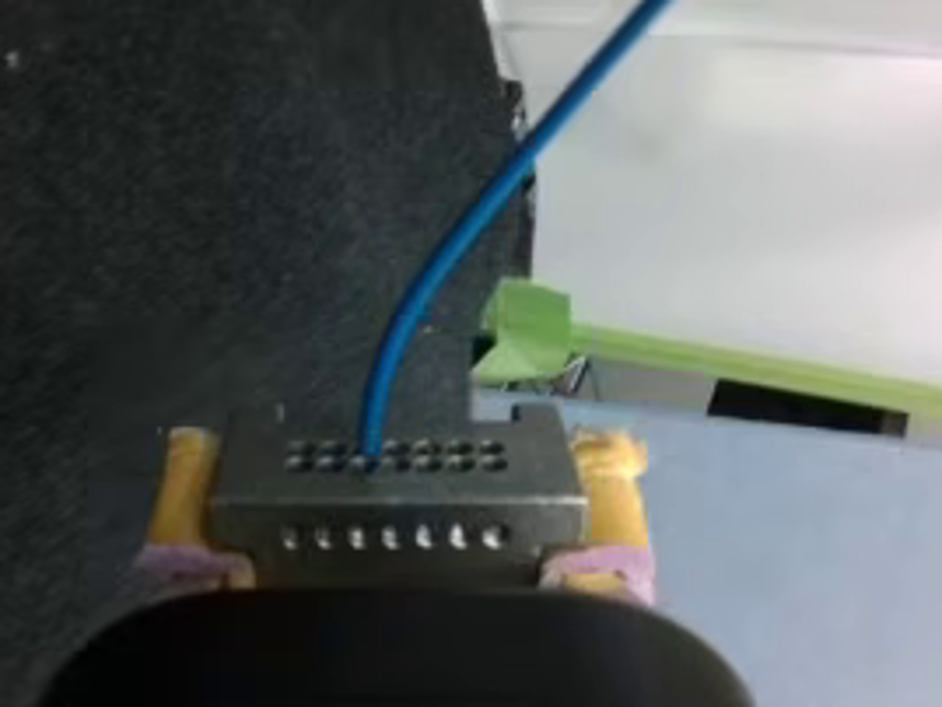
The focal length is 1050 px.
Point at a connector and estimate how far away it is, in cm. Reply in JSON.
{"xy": [397, 481], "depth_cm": 11.3}
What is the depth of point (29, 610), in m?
0.380
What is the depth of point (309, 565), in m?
0.114
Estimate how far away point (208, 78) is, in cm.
41.8
